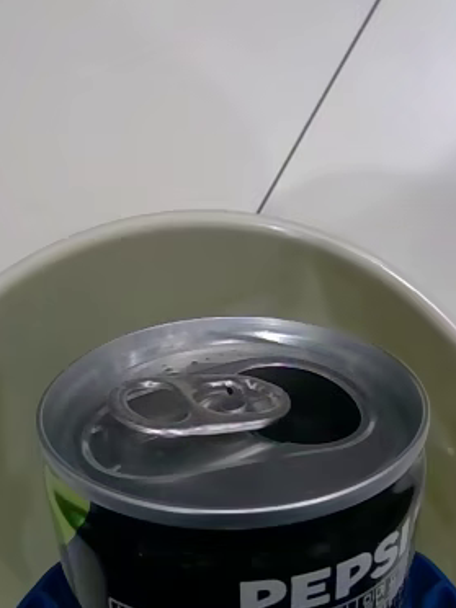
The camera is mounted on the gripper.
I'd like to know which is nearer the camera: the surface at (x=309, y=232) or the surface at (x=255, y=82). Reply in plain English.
The surface at (x=309, y=232) is closer to the camera.

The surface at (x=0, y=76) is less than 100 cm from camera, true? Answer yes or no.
yes

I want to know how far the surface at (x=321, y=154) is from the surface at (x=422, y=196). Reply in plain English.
Around 7.8 cm, point to point.

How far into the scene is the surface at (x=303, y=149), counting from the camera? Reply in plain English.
I'd say 47.1 cm.

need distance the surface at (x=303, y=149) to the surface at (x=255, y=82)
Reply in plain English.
Looks like 7.0 cm.

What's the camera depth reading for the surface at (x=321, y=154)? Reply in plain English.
The camera is 46.7 cm from the surface at (x=321, y=154).

